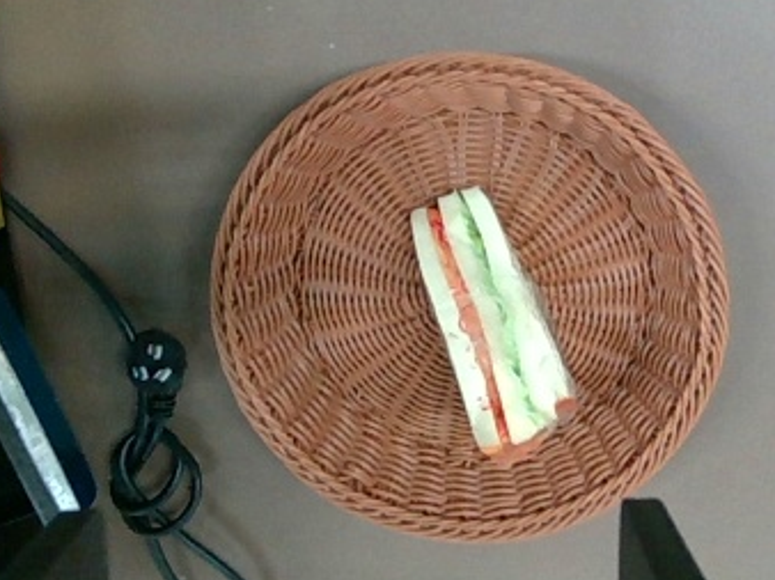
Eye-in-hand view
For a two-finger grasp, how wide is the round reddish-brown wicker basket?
Around 293mm, I'd say.
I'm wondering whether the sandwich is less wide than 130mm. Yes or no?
Yes.
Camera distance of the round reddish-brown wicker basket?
Looks like 555mm.
